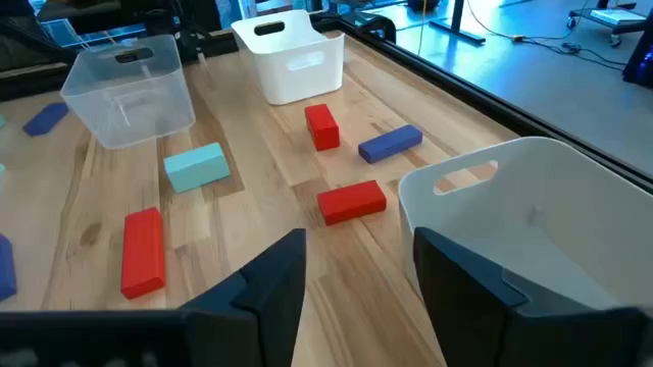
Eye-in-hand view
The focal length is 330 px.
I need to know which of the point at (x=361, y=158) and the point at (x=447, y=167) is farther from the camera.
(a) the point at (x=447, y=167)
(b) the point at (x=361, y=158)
(b) the point at (x=361, y=158)

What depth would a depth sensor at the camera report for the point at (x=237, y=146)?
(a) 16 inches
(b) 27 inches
(a) 16 inches

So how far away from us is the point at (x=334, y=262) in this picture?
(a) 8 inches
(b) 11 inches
(b) 11 inches

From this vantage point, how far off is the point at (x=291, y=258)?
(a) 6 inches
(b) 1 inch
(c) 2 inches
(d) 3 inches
(d) 3 inches

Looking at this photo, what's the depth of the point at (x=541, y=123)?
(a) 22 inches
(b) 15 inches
(b) 15 inches

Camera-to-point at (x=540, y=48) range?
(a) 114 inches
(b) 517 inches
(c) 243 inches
(a) 114 inches

